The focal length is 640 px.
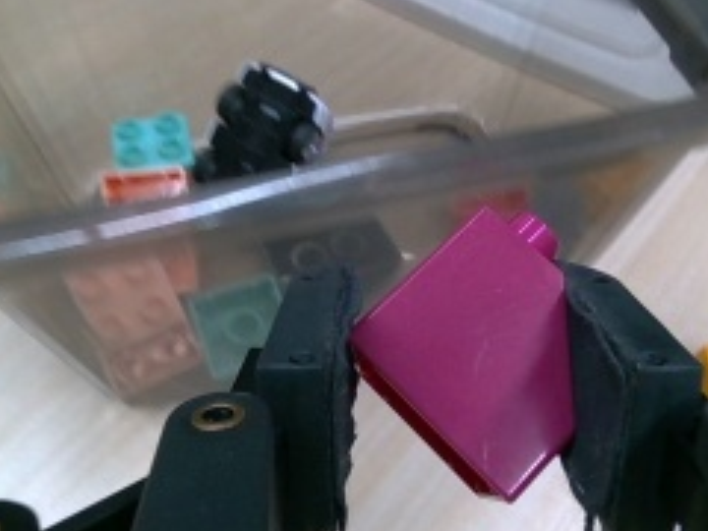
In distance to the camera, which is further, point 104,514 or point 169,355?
point 169,355

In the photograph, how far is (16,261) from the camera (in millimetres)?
125

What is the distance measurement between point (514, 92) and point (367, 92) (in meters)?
0.080

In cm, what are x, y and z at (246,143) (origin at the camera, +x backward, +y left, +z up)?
(-26.2, 4.3, 4.9)

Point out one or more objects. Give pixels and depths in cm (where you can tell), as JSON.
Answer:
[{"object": "clear plastic box", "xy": [284, 202]}, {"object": "magenta brick", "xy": [476, 364], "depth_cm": 9.3}]

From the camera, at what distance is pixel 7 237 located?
12.6 centimetres

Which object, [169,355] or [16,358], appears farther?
[16,358]

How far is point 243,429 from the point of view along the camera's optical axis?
0.229 ft

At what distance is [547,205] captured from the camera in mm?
186

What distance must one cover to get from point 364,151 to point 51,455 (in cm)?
18.5

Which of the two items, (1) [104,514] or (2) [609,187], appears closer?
(1) [104,514]

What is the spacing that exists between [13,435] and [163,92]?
0.589 feet

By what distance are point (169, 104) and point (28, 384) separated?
0.152 metres

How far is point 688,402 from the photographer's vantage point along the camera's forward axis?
0.237 ft

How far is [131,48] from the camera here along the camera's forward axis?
13.82 inches

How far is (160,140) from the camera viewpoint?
0.281 metres

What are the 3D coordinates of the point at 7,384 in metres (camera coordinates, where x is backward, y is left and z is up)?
(-0.245, 0.128, -0.045)

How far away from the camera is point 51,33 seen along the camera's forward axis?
25.3 centimetres
